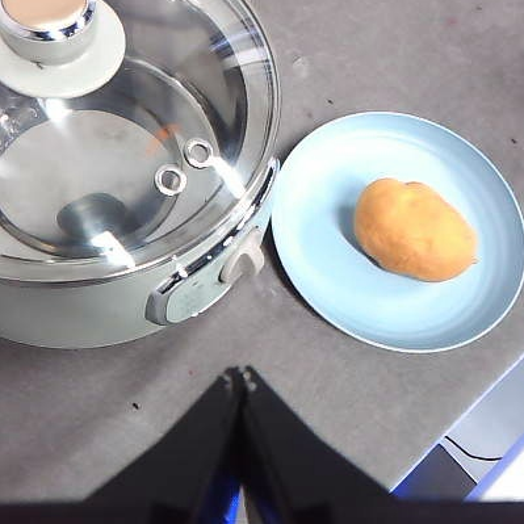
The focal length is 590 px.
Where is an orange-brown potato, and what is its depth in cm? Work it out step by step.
Location: (409, 229)
Edge pixels: (367, 187), (455, 275)
Apparent size = √((455 − 367)² + (275 − 187)²) = 124 px
Physical size ≈ 8.7 cm
Distance = focal length × physical size ÷ apparent size = 590 × 8.7 ÷ 124 = 41.4 cm
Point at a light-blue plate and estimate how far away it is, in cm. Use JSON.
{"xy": [394, 311], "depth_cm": 43.8}
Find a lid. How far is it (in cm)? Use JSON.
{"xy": [70, 174], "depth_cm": 40.9}
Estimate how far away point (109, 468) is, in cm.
38.4
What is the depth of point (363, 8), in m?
0.554
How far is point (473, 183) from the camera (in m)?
0.479
